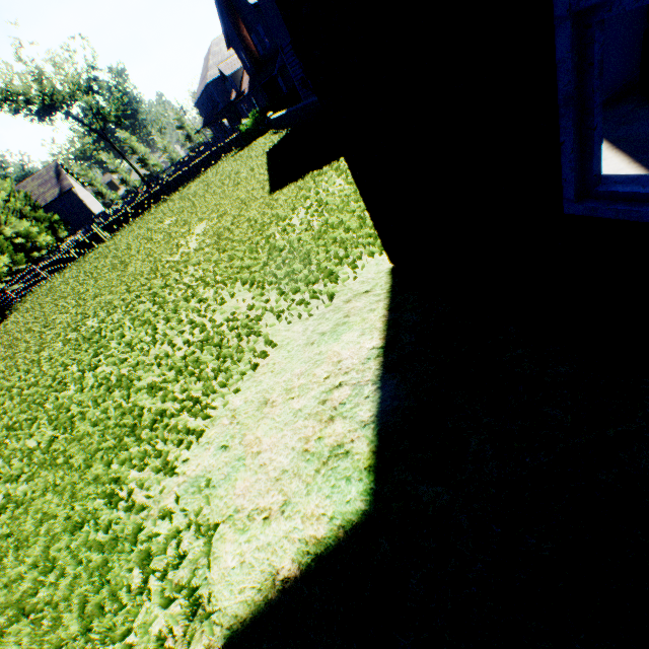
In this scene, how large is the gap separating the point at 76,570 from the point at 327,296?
130 inches

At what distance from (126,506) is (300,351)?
208 centimetres

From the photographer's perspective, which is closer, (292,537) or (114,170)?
(292,537)

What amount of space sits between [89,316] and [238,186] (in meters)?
6.97

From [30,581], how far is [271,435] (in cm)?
245

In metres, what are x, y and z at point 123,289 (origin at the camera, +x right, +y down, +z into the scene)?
(-5.58, -0.97, 9.00)

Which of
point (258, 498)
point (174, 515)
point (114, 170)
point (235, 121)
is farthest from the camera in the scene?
point (114, 170)

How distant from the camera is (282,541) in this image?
6.75 ft

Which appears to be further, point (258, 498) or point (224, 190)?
point (224, 190)

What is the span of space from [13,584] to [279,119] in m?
21.7

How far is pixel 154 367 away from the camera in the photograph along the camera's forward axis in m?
4.76

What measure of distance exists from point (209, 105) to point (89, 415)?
214 ft

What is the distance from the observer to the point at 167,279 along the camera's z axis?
25.2 feet

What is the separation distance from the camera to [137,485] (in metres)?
2.99

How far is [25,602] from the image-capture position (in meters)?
2.62

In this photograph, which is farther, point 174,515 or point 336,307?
point 336,307

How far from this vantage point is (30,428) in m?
5.15

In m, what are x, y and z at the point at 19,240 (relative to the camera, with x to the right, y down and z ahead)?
(-25.06, -6.88, 26.69)

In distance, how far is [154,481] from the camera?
9.57 feet

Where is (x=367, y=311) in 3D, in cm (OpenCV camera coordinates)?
(45, -13, 337)

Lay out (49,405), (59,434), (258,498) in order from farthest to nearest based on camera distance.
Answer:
1. (49,405)
2. (59,434)
3. (258,498)

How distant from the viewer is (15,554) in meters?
3.13

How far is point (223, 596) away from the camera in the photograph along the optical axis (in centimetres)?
199
